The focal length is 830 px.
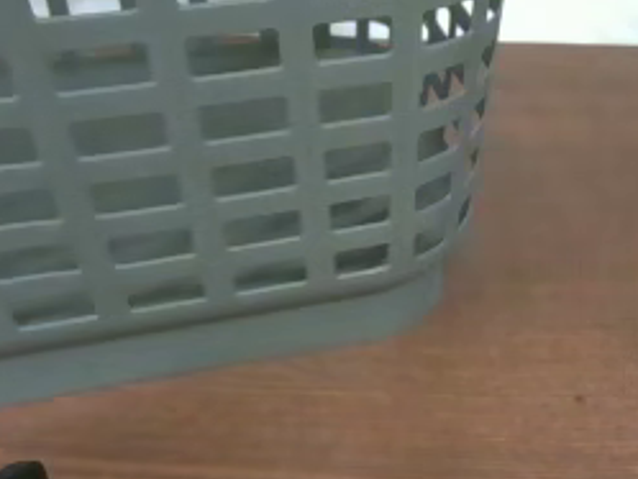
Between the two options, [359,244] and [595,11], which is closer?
[359,244]

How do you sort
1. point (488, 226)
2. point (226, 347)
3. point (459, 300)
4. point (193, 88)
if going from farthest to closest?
point (488, 226)
point (459, 300)
point (226, 347)
point (193, 88)

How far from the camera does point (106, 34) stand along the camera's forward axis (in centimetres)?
24.1

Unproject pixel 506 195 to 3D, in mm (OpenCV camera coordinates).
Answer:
(100, -23, 436)

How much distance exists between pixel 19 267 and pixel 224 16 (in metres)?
0.114

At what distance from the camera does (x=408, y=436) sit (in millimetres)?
314

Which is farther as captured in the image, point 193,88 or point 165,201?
point 165,201

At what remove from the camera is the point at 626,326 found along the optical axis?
34.6cm

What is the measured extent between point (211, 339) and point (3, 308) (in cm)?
7.2

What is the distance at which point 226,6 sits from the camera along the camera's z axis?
0.788 ft

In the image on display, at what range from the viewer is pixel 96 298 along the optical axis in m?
0.308

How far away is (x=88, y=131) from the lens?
27.0 centimetres

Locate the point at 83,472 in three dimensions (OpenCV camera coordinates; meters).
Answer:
(-0.080, 0.082, 0.320)

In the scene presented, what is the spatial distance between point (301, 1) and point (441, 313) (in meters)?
0.171

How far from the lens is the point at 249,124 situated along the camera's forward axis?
26.8 centimetres

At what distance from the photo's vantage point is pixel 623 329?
345 millimetres

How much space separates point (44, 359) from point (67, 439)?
0.030 m

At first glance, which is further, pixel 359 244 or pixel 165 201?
pixel 359 244

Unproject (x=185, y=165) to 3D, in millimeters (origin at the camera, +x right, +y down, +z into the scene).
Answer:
(-40, -24, 274)

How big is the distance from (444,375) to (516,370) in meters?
0.029

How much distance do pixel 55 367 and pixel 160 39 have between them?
14.7cm

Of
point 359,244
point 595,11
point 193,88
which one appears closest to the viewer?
point 193,88

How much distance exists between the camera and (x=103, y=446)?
329 mm
